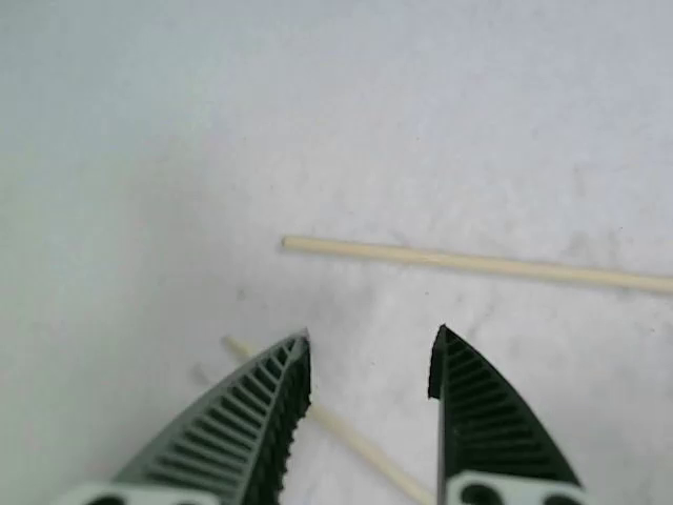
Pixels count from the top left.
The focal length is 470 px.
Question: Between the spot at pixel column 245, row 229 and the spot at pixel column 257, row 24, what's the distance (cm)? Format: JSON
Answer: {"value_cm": 11.4}

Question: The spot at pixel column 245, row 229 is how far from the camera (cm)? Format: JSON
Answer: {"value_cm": 20.6}

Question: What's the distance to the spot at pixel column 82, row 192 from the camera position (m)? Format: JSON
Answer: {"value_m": 0.222}

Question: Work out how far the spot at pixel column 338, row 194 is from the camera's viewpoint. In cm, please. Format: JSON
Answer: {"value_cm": 20.6}

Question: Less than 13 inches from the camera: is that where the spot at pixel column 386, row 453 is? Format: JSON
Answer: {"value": true}

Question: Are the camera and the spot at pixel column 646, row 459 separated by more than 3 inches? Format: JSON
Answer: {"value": true}

